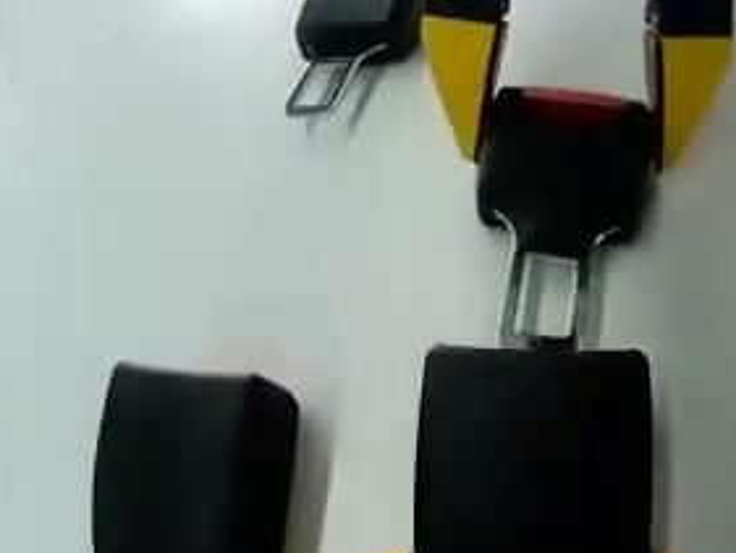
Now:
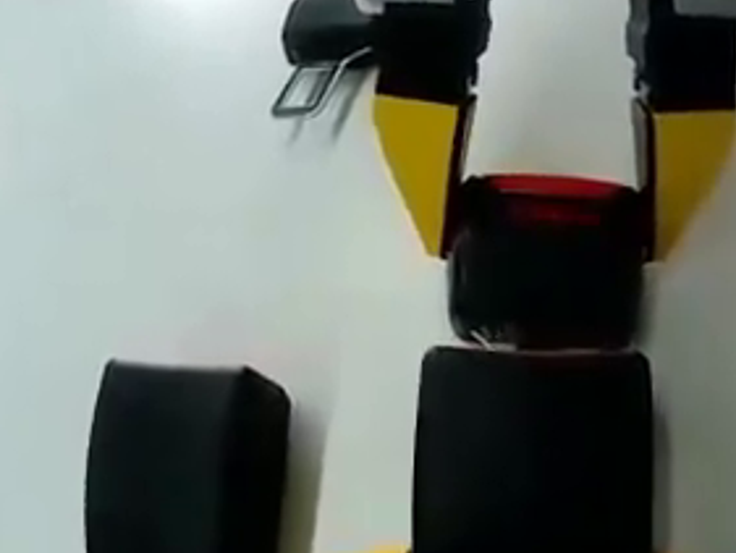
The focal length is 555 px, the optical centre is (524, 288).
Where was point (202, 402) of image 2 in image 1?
[211, 407]
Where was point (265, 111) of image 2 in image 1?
[280, 108]
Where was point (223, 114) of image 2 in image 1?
[240, 105]
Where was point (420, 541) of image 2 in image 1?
[421, 545]
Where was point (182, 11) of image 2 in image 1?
[197, 3]
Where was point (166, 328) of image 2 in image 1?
[176, 327]
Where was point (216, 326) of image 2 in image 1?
[226, 325]
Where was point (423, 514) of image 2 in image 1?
[424, 519]
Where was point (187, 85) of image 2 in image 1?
[201, 78]
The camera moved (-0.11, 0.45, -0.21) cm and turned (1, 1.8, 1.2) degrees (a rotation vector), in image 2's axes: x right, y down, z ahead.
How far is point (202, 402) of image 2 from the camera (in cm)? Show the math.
In image 1: (211, 407)
Lens distortion: too large to triangulate
Depth by eye ~ 10.8 cm
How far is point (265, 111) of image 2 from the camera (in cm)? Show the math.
In image 1: (280, 108)
Lens distortion: too large to triangulate
Depth by eye ~ 19.3 cm
